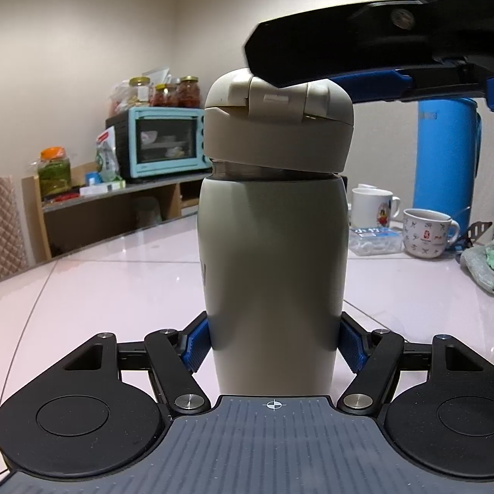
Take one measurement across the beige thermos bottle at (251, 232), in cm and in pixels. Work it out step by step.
True span ≈ 5.6 cm
Endpoints: (198, 230), (347, 236)
Apparent span = sqrt((347 - 198)^2 + (236 - 230)^2) = 149 px
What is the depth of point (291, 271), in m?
0.097
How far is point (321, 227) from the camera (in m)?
0.096
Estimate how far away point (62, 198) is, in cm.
73.3
